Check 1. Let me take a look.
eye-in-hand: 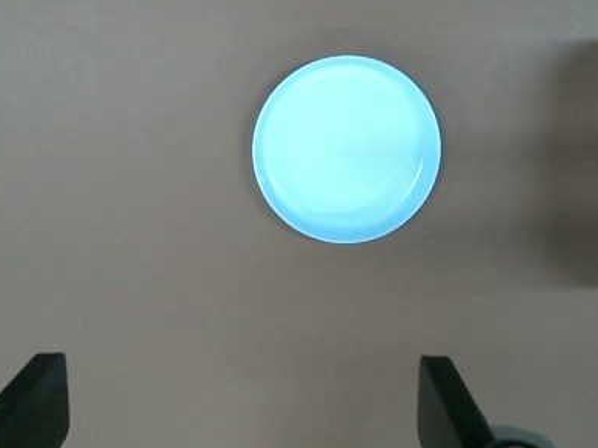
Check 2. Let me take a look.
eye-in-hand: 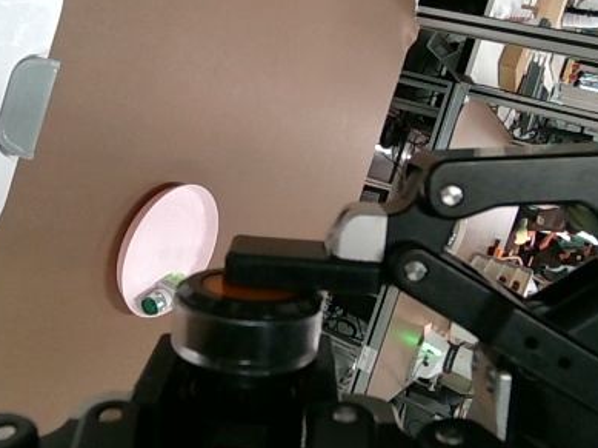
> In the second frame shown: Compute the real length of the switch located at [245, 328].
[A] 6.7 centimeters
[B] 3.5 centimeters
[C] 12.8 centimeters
[B] 3.5 centimeters
